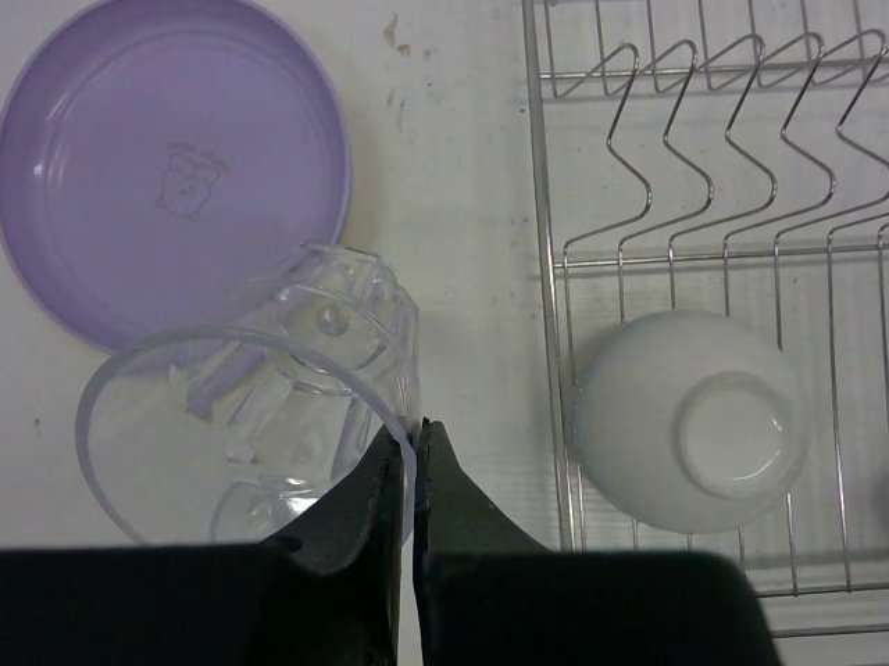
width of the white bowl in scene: 10.2 centimeters.
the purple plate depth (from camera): 30.2 centimeters.
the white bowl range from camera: 23.4 centimeters.
